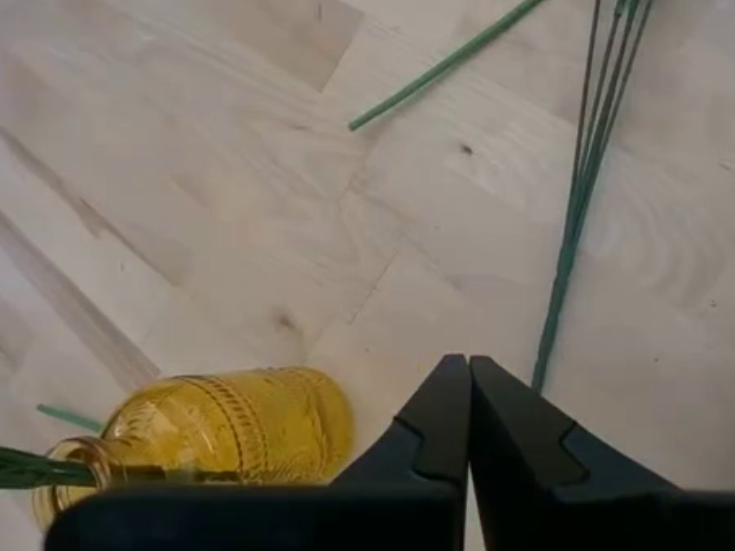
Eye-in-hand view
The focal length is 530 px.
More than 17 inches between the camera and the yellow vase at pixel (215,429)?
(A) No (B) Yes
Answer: A
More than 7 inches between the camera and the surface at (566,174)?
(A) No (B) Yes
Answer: B
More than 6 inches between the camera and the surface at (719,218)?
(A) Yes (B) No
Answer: A
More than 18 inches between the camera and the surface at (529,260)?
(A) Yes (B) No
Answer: B
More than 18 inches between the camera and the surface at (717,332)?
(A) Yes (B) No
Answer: B
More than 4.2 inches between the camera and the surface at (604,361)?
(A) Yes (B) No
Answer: A
